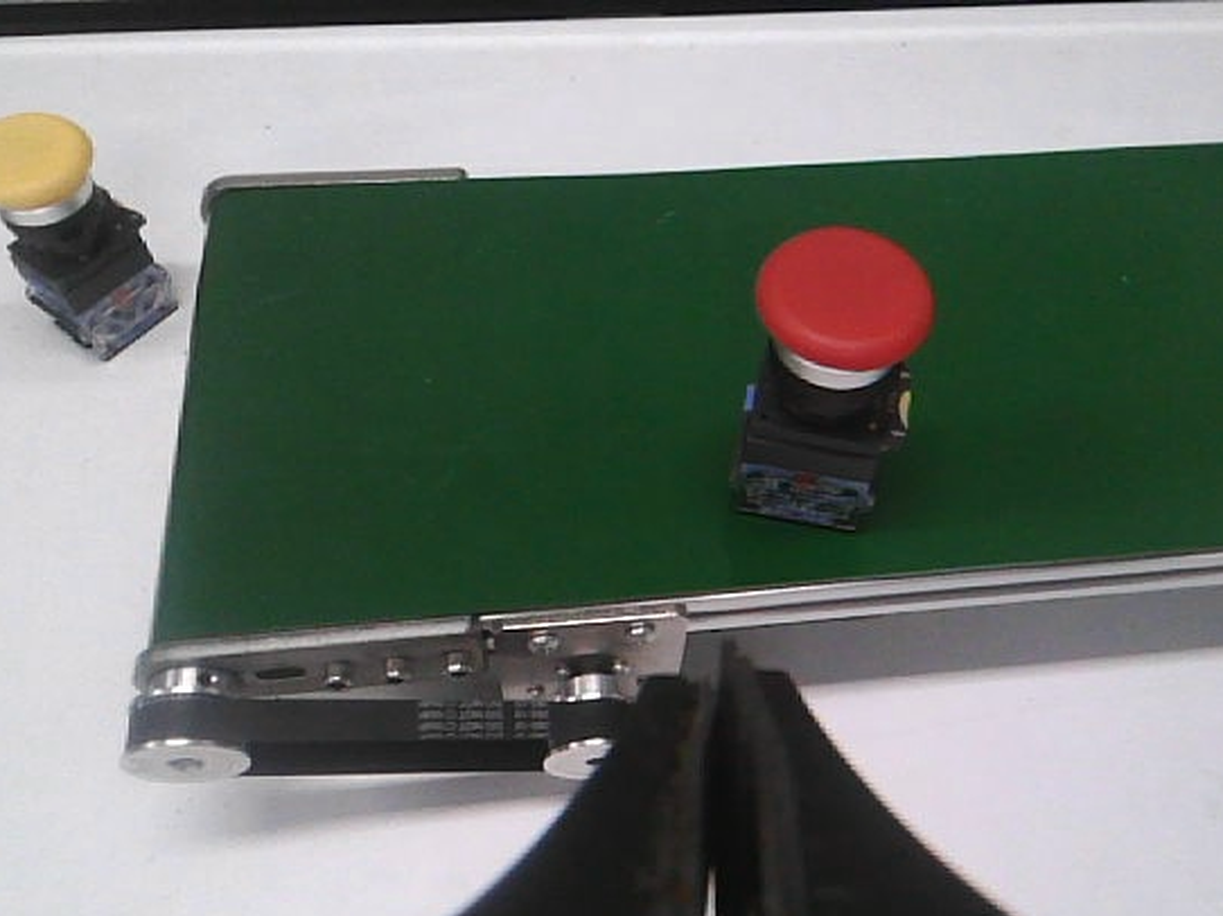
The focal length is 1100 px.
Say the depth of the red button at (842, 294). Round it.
approx. 23 centimetres
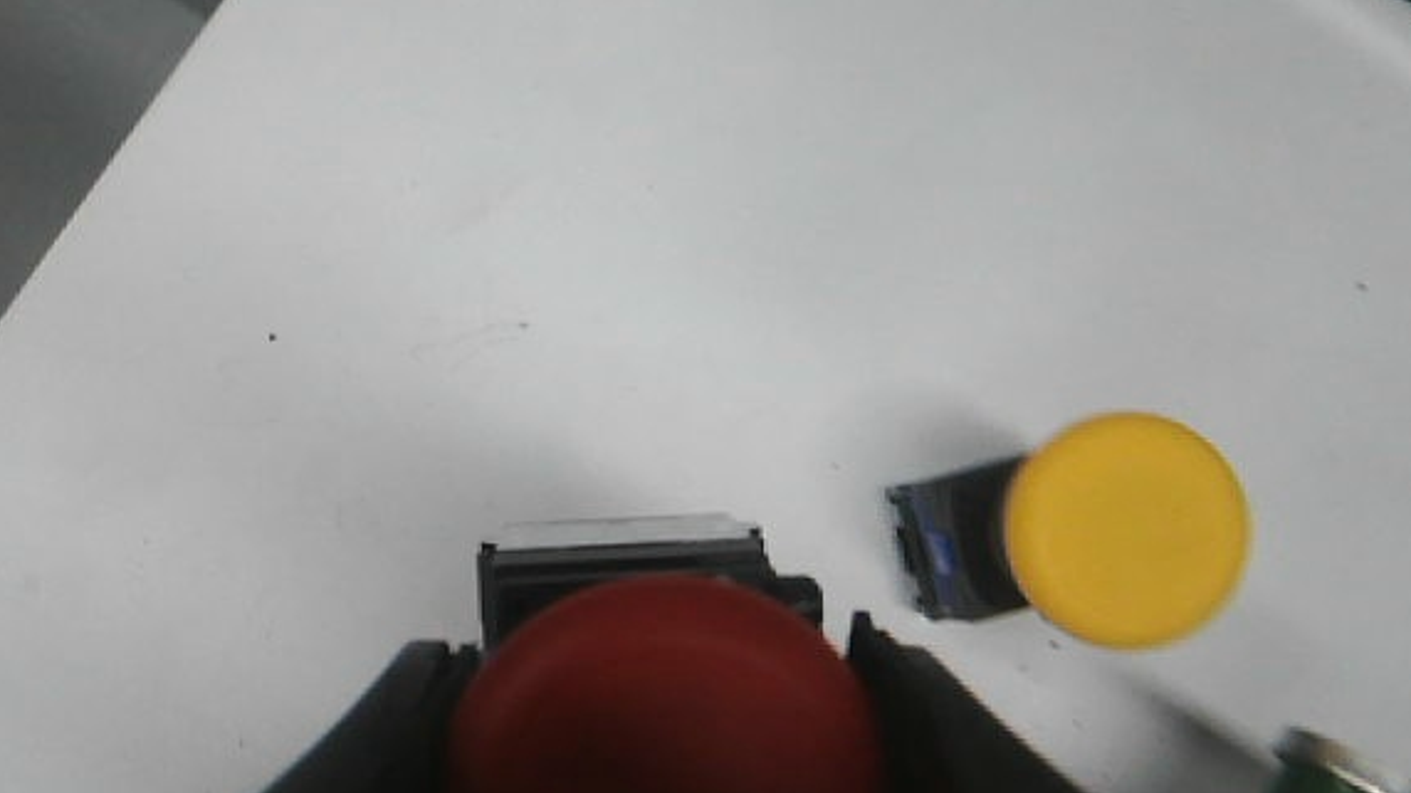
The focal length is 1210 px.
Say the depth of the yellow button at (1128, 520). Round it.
approx. 19 centimetres
